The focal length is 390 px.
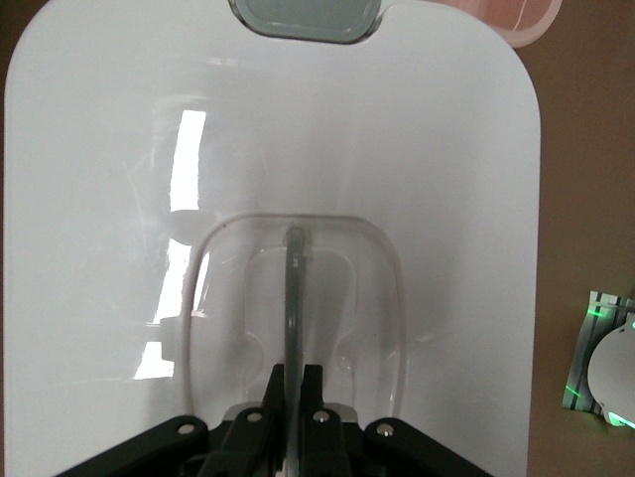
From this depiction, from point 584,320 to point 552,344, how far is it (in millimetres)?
65

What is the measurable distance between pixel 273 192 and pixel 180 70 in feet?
0.216

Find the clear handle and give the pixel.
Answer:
(296, 297)

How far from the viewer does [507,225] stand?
185 millimetres

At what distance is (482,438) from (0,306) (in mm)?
227

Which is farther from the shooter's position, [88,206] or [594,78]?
[594,78]

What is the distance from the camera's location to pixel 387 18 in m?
0.174

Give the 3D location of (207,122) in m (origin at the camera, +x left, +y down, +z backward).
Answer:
(0.051, -0.054, -0.172)

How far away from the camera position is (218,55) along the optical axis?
0.168 meters

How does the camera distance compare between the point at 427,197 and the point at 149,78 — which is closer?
the point at 149,78

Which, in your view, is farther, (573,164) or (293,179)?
(573,164)

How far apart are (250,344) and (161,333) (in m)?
0.041

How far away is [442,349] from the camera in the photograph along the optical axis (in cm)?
18.9

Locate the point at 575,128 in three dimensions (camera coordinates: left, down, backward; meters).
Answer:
(-0.370, -0.165, -0.551)

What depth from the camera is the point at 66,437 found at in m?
0.161

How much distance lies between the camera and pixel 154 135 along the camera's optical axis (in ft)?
0.556

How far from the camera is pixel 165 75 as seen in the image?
16.5 cm

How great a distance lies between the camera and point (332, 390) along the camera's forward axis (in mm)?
184
